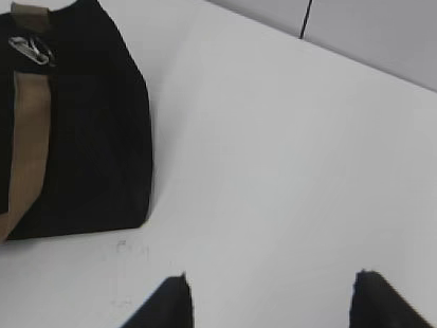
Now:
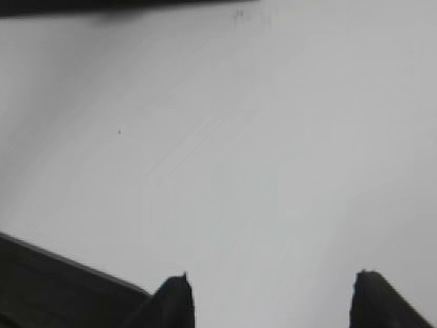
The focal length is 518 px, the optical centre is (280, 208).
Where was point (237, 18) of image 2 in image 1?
[117, 249]
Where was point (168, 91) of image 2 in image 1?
[53, 327]
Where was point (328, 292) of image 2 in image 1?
out of view
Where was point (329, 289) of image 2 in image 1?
out of view
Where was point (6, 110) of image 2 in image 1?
out of view
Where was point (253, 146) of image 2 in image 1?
out of view
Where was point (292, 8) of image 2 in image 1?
[166, 239]
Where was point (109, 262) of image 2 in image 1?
out of view
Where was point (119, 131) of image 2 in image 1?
out of view
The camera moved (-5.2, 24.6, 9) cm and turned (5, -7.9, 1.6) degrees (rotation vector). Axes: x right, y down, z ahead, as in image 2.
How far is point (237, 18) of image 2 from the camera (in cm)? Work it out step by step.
Same point in image 1: (117, 249)
Lens distortion: small
Corrected for the turn = (117, 249) rotated by (-5, 7.9, -1.6) degrees = (193, 296)
Disparity in y = 296 - 18 = 278 px
Pixels from centre = 296 - 208 = 88 px
Depth = (focal length * move down - pixels from centre * move ahead) / disparity = (518 * 24.6 - 88 * 9) / 278 = (12742.8 - 792) / 278 = 11950.8 / 278 = 43.0 cm
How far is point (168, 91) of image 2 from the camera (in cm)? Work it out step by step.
Same point in image 1: (53, 327)
Lens distortion: small
Corrected for the turn = (53, 327) rotated by (-5, 7.9, -1.6) degrees = (133, 374)
Disparity in y = 374 - 91 = 283 px
Pixels from centre = 374 - 208 = 166 px
Depth = (focal length * move down - pixels from centre * move ahead) / disparity = (518 * 24.6 - 166 * 9) / 283 = (12742.8 - 1494) / 283 = 11248.8 / 283 = 39.7 cm
